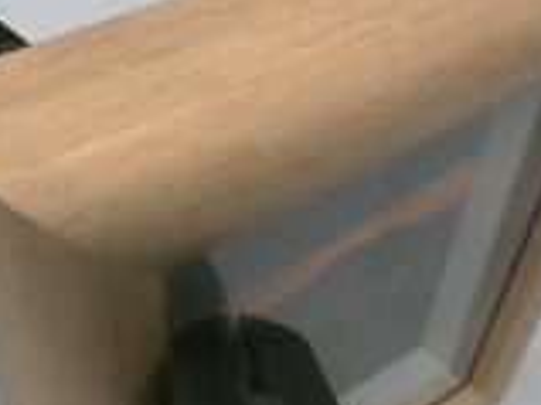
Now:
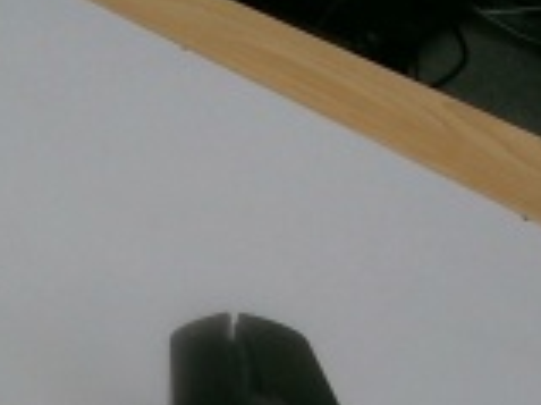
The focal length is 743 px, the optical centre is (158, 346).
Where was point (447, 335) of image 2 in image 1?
out of view
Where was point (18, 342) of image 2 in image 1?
hidden
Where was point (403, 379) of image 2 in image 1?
out of view
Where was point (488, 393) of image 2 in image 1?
out of view
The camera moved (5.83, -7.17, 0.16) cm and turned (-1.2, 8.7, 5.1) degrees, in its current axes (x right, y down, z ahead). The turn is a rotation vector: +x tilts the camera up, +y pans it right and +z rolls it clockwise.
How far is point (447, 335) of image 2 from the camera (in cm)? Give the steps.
In image 1: out of view, so can't triangulate
Estimated depth ≈ 27.8 cm
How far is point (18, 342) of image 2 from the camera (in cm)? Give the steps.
In image 1: hidden, so can't triangulate
Estimated depth ≈ 27.0 cm
